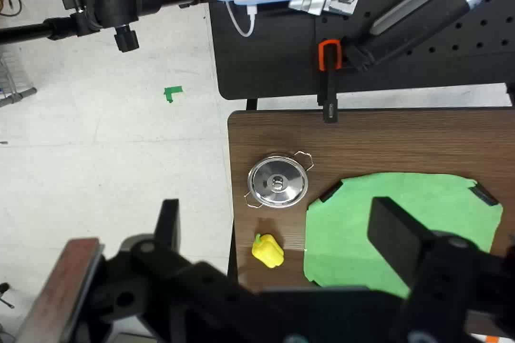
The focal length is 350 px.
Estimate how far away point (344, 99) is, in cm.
97.8
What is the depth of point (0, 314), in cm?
248.4
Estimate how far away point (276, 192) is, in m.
0.621
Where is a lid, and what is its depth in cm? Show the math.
Position in the image: (277, 180)
Opposite edges: (247, 181), (307, 181)
Apparent size = 307 - 247 = 60 px
Real size ≈ 10.4 cm
Distance from the camera = focal length * real size / apparent size = 350 * 10.4 / 60 = 60.7 cm
